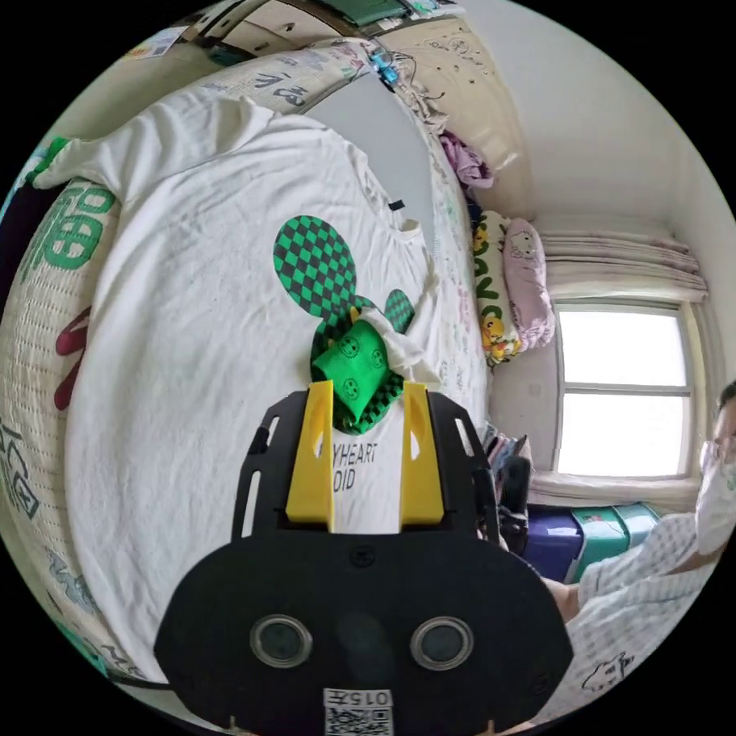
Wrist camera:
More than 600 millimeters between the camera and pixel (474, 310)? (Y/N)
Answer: Y
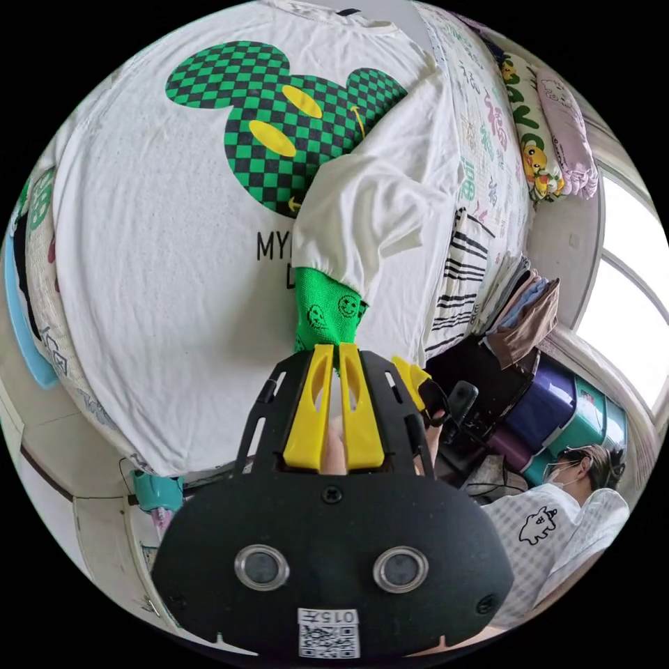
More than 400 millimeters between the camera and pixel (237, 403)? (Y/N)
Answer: N
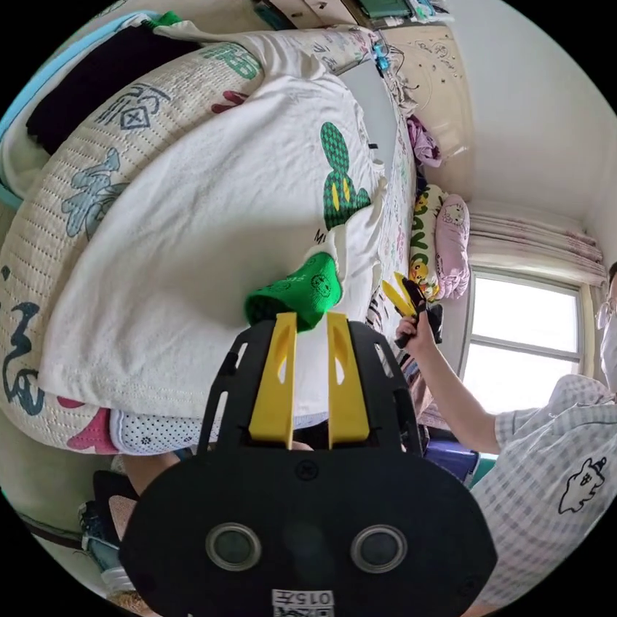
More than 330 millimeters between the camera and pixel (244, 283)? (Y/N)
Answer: N
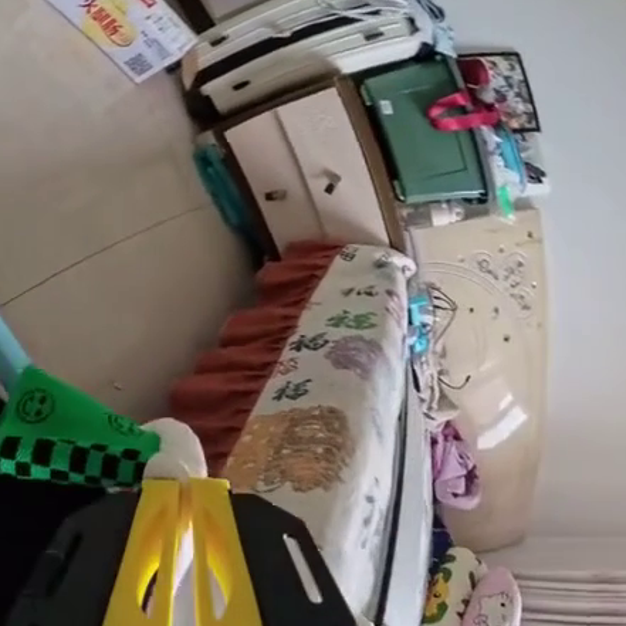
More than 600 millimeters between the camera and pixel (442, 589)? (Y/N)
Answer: Y
